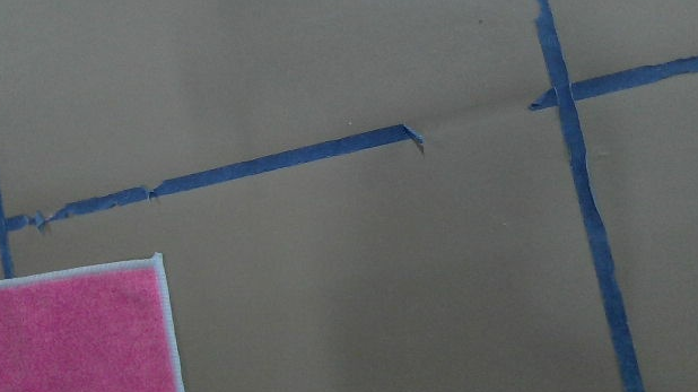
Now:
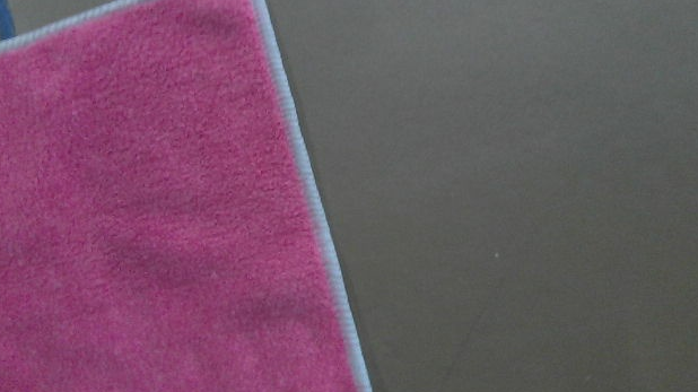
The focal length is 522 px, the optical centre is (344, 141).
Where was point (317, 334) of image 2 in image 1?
out of view
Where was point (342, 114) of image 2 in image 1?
[209, 374]
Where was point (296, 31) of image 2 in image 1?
[185, 312]
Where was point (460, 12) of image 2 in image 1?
[284, 323]
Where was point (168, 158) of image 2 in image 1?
[102, 381]
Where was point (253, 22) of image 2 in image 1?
[158, 303]
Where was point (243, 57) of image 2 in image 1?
[150, 325]
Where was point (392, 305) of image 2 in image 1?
out of view
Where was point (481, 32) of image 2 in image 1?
[296, 339]
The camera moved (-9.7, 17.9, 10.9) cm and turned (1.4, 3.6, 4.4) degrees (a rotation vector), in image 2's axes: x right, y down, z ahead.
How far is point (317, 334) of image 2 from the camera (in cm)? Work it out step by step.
Match in image 1: out of view, so can't triangulate
Estimated depth ≈ 22.0 cm
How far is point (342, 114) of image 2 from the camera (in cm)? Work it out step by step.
Match in image 1: (209, 374)
Lens distortion: small
With the camera's turn undone = (209, 374) rotated by (-1.4, -3.6, -4.4) degrees = (191, 405)
Shift in y = 405 − 114 = 291 px
Pixels from centre = 405 − 141 = 264 px
Depth = (focal length × move down − pixels from centre × move ahead) / shift = (522 × 17.9 − 264 × 10.9) / 291 = (9343.8 − 2877.6) / 291 = 6466.2 / 291 = 22.2 cm
